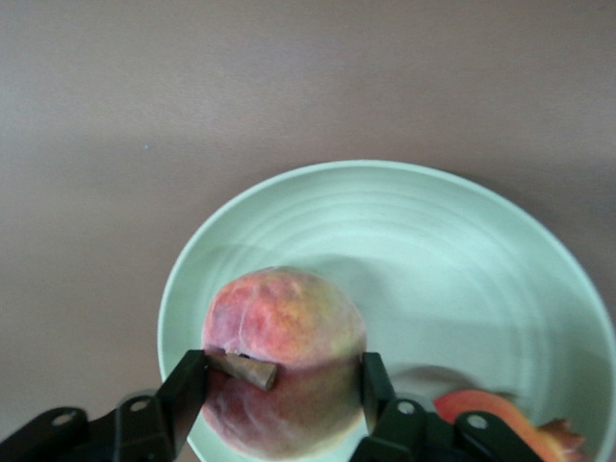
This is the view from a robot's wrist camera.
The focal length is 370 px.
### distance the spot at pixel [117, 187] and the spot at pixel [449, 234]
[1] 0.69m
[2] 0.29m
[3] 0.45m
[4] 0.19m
[4]

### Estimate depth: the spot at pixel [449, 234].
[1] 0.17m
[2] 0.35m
[1]

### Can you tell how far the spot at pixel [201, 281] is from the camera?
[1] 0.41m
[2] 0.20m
[2]

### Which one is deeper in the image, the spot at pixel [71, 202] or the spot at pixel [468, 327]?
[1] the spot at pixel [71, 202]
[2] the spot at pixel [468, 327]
[1]

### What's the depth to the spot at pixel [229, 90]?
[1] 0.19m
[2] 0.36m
[1]

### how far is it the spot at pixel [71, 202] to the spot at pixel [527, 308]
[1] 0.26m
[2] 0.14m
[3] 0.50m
[1]

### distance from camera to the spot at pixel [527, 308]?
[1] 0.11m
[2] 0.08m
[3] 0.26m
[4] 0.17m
[4]

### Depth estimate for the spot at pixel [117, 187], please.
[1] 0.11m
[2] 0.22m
[2]

